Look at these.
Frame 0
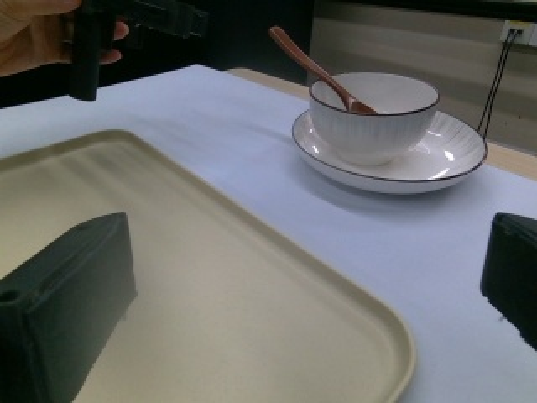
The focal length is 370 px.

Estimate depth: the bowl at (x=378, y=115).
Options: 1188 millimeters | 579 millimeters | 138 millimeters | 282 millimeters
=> 282 millimeters
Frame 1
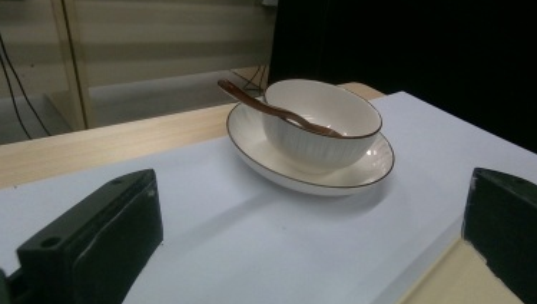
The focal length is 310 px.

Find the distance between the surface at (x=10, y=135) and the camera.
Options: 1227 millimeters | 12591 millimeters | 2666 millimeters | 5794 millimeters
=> 1227 millimeters
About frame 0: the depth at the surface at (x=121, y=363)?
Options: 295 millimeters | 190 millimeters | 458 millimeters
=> 190 millimeters
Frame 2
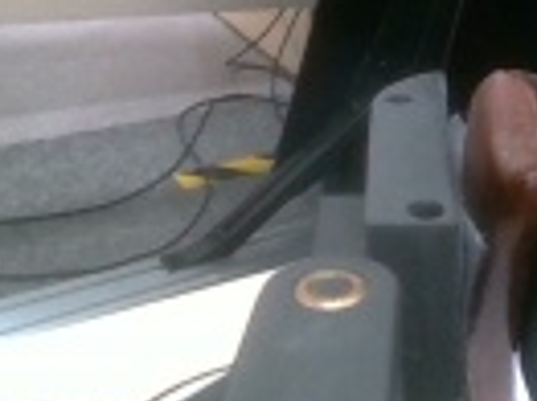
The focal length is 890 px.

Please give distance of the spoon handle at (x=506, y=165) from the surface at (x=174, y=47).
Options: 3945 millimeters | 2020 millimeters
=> 2020 millimeters
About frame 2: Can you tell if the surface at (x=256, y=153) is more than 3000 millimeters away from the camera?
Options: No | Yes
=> No
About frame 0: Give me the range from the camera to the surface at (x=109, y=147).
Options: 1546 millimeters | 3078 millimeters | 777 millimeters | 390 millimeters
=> 390 millimeters
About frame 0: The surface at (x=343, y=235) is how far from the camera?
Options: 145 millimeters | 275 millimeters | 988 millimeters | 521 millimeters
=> 275 millimeters
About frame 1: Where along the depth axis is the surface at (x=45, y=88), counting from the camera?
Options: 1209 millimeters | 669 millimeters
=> 1209 millimeters
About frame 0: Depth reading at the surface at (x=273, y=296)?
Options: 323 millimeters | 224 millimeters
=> 224 millimeters
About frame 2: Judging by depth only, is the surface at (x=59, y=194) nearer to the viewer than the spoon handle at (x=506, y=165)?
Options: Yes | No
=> No
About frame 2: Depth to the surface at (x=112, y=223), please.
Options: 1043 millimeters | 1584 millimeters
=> 1584 millimeters
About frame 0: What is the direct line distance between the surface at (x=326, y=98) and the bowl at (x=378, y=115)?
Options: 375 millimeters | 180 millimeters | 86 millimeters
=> 86 millimeters
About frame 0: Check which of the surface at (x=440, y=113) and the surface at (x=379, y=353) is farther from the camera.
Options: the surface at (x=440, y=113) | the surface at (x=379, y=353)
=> the surface at (x=440, y=113)
